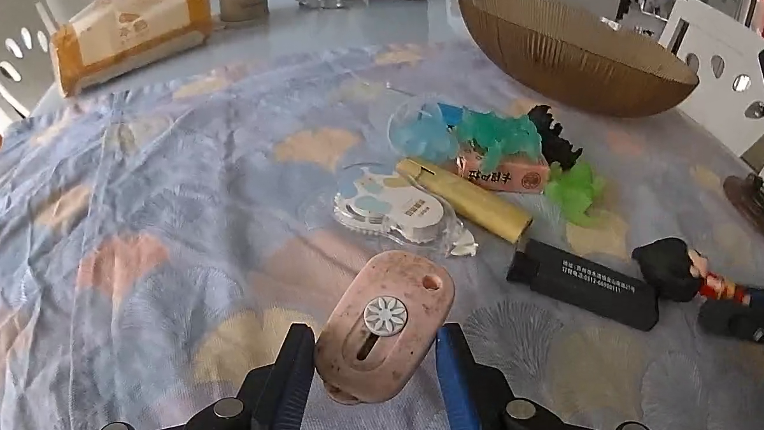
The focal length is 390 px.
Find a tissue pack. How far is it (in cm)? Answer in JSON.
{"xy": [131, 31], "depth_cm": 32.5}
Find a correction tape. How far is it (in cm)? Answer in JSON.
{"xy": [393, 209], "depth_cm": 18.4}
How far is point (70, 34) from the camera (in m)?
0.290
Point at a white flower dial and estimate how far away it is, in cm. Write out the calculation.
Position in the image: (384, 325)
Opposite edges: (364, 323), (406, 309)
Span in the image = sqrt((406 - 364)**2 + (323 - 309)**2) = 44 px
Physical span ~ 1.4 cm
Depth = focal length * physical span / span in the image = 390 * 1.4 / 44 = 12.4 cm
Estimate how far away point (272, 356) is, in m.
0.142
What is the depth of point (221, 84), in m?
0.308
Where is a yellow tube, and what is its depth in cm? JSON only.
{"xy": [465, 206], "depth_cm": 19.7}
